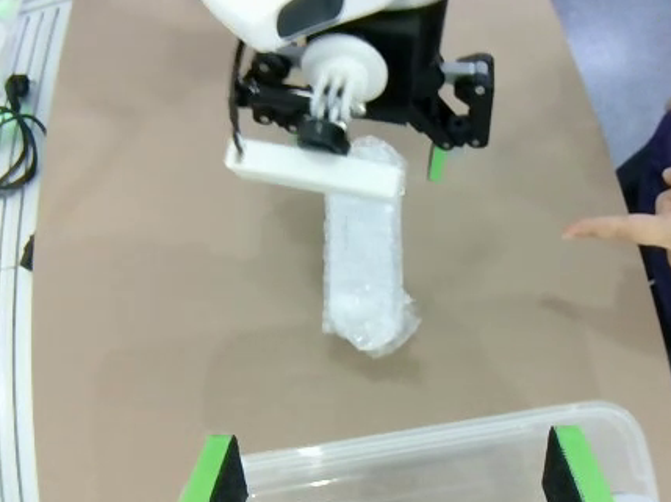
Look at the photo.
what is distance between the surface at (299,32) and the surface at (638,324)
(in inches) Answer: 16.6
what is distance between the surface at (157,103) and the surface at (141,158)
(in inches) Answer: 2.6
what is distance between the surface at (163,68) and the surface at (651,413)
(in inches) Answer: 24.1
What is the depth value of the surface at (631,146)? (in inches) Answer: 63.0
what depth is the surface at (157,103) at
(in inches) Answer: 22.9
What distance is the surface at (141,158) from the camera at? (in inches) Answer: 22.0
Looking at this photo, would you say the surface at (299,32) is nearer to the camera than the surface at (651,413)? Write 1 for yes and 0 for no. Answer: 1
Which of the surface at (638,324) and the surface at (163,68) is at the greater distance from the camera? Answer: surface at (163,68)
